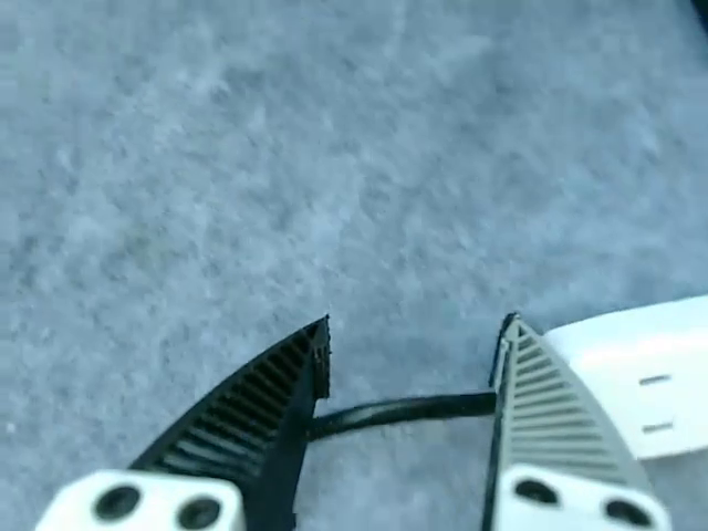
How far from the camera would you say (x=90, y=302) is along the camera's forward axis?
5.73 inches

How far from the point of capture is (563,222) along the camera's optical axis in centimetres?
12.2

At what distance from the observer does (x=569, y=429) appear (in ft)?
0.291

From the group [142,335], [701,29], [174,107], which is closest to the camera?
[701,29]

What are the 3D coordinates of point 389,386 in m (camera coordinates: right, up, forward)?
(0.010, -0.035, 0.142)

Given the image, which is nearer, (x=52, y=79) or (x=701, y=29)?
(x=701, y=29)

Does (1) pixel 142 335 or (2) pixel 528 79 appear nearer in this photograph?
(2) pixel 528 79

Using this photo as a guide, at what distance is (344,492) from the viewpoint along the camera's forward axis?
156mm

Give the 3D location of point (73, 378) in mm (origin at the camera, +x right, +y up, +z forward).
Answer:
(-87, -35, 155)

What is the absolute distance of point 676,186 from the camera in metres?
0.116

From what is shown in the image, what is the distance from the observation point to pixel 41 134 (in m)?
0.132

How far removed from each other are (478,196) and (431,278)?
0.024 m

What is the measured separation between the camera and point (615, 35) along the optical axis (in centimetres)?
10.9

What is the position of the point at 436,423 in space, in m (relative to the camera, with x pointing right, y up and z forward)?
(0.023, -0.046, 0.144)

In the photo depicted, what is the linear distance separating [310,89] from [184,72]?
3.2cm

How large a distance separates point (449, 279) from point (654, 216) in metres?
0.050

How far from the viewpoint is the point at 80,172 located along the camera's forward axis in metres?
0.134

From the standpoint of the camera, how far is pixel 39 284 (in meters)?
0.146

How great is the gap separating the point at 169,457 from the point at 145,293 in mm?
70

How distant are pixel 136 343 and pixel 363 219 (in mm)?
78

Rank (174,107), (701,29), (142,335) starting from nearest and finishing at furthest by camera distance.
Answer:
(701,29) < (174,107) < (142,335)

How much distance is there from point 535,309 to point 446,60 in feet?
0.215

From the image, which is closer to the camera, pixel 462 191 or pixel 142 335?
pixel 462 191
